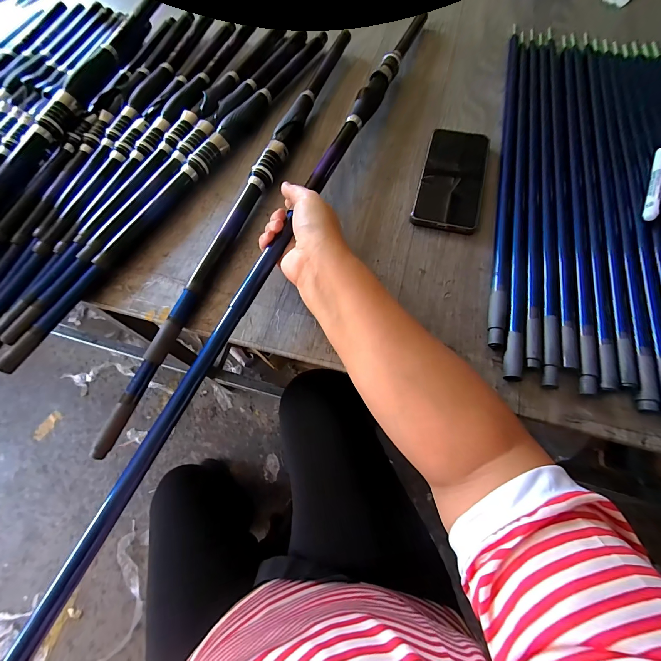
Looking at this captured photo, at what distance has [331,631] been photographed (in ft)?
0.65

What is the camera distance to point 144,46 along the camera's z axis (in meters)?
0.52

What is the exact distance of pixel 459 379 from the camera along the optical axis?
8.73 inches

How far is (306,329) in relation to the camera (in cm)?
30.7

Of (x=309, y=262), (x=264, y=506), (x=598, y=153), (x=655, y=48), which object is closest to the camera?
(x=309, y=262)

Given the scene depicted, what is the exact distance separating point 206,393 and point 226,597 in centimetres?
73.4

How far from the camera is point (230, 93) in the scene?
445mm

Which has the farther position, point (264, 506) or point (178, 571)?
point (264, 506)

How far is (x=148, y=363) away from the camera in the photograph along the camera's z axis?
290 mm

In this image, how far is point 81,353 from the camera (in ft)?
3.99

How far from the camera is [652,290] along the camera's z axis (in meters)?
0.29

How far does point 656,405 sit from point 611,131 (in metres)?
0.37

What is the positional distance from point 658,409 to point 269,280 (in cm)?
37.3

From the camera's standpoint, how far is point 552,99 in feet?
1.41

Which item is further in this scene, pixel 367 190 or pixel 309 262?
pixel 367 190

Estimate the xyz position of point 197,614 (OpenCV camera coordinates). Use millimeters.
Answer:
(-200, 429, 450)

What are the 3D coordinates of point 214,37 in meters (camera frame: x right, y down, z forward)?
(-0.202, -0.509, 0.519)

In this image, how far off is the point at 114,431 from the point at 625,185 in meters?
0.60

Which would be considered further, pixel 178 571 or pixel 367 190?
pixel 178 571

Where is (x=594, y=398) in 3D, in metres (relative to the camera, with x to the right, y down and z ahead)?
(0.232, 0.060, 0.262)

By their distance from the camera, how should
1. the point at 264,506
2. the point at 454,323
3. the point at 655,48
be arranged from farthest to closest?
1. the point at 264,506
2. the point at 655,48
3. the point at 454,323

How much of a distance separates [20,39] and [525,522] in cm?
99.3

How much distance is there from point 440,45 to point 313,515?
771mm
